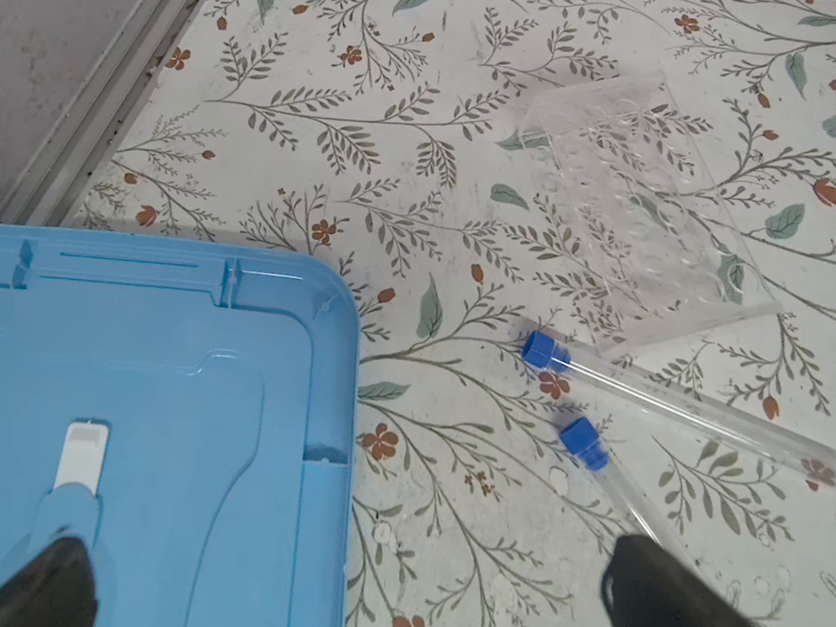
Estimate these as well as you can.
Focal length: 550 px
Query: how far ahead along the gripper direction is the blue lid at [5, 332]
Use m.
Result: 0.164m
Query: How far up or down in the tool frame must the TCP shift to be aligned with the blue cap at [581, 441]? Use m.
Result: down: 0.096m
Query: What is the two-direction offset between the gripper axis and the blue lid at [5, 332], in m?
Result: left: 0.169m, down: 0.064m
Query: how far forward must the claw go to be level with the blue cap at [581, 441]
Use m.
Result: 0.126m
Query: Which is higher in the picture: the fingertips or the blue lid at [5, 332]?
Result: the blue lid at [5, 332]
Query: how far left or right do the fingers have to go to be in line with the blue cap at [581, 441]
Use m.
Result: right: 0.104m
